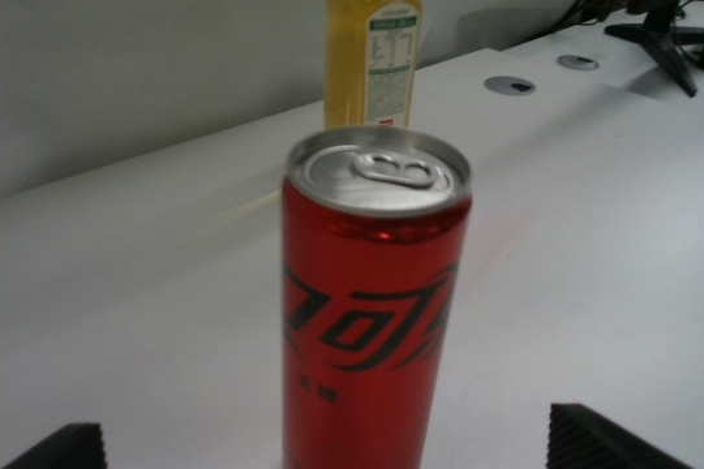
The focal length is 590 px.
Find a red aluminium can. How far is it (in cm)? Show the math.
Location: (372, 306)
Endpoints: (283, 297), (453, 297)
Span in pixels = 453 − 283 = 170 px
Actual span ≈ 5.3 cm
Depth = focal length × actual span / span in pixels = 590 × 5.3 / 170 = 18.4 cm
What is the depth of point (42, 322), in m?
0.30
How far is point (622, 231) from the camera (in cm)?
37.9
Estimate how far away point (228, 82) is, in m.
0.49
